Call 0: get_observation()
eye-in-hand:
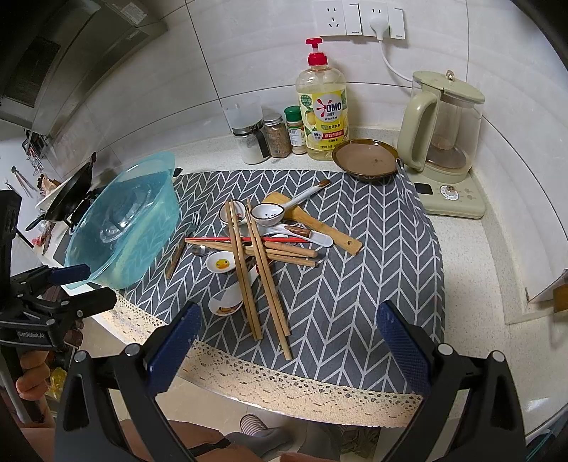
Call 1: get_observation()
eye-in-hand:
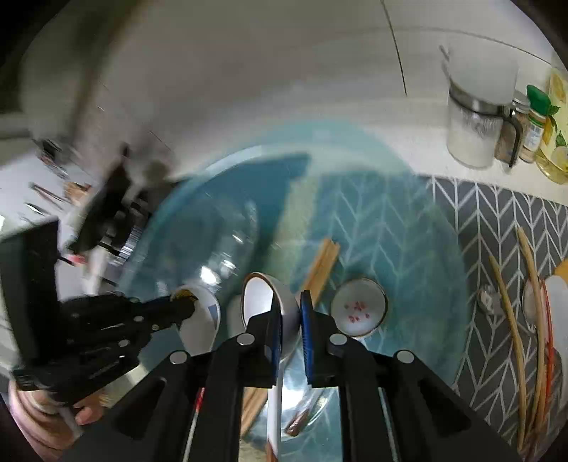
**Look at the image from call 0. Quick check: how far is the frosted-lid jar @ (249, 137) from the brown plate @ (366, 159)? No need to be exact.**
~26cm.

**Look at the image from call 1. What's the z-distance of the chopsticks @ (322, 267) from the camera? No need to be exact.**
~22cm.

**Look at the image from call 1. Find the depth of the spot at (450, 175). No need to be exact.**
~21cm.

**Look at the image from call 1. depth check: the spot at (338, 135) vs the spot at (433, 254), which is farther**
The spot at (433, 254).

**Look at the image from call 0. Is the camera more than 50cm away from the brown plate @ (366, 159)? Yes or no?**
No.

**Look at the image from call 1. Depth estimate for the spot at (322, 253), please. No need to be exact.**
~22cm.

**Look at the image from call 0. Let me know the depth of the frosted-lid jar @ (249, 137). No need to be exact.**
~44cm.

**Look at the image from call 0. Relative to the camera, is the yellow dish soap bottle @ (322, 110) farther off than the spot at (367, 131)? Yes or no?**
No.

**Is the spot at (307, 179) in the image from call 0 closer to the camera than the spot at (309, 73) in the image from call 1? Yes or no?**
No.

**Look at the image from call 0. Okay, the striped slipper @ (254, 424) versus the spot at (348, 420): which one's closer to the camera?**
The spot at (348, 420).

